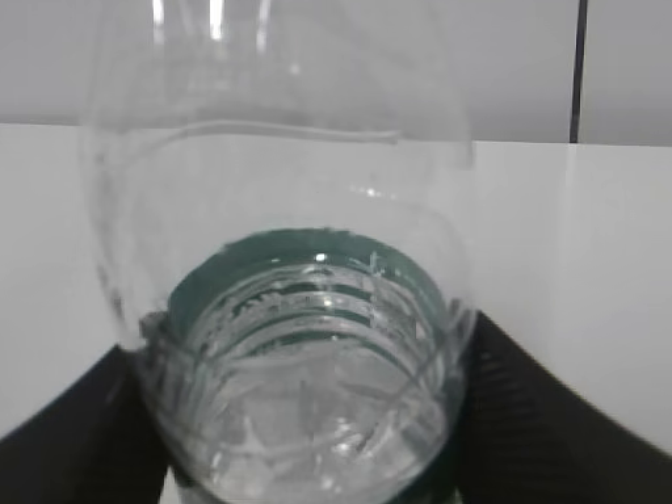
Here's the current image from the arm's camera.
how far between point (179, 25) and point (301, 61)
I need it in cm. Reply in plain English. That's roughly 7.9 cm.
Camera-to-point (301, 61) range? I need it in cm. Reply in plain English. Estimated at 36.4 cm.
how far between point (562, 259) and point (20, 377)
I need it in cm. Reply in plain English. 22.4 cm
I want to know how far point (562, 259) is from the camera. I need it in cm. Reply in plain English. 26.5 cm or so.
